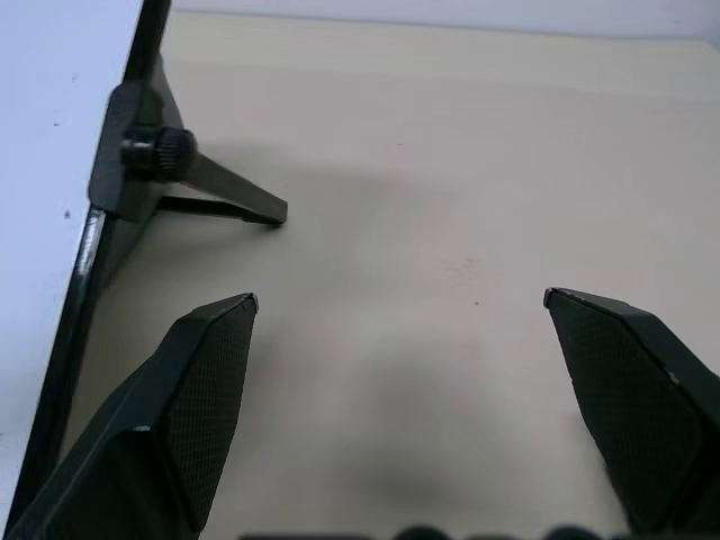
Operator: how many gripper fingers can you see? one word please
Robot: two
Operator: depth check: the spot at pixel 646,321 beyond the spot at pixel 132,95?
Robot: no
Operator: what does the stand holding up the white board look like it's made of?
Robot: it looks like it's made of black plastic or painted metal.
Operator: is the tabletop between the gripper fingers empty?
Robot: yes, there's nothing sitting on the table between the fingers.
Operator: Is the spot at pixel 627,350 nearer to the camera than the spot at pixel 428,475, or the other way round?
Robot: the spot at pixel 627,350
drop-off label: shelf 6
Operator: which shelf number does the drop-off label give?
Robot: shelf 6
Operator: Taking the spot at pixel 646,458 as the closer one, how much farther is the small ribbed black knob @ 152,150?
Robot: 44 millimetres
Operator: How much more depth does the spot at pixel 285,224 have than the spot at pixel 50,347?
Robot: 112 millimetres
